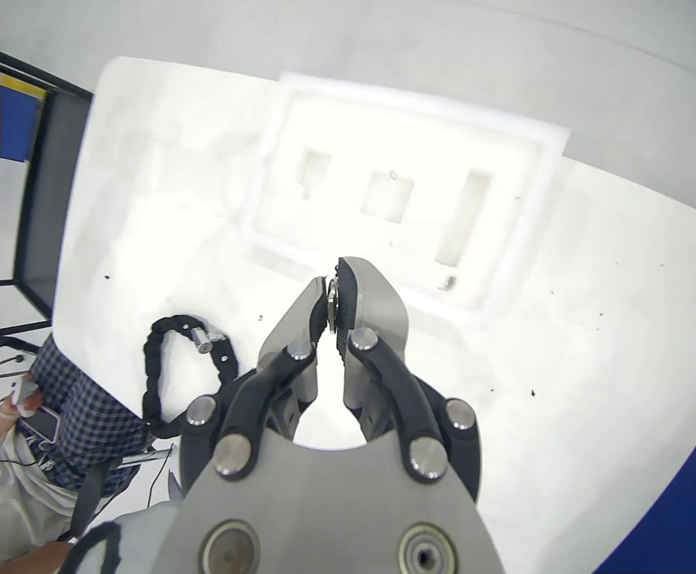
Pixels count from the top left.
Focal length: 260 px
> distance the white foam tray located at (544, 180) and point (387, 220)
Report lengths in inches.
Taking depth into account, the white foam tray located at (544, 180) and point (387, 220) are 6.1 inches apart.
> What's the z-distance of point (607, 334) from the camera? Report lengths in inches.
Along the camera's viewing axis, point (607, 334) is 10.1 inches out.
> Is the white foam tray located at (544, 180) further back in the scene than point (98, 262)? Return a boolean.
false
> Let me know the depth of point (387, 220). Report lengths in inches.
Relative to the camera, point (387, 220) sits at a depth of 11.4 inches.
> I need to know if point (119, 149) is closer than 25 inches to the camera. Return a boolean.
true
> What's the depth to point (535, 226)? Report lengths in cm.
From the viewpoint of this photo, point (535, 226) is 27.0 centimeters away.
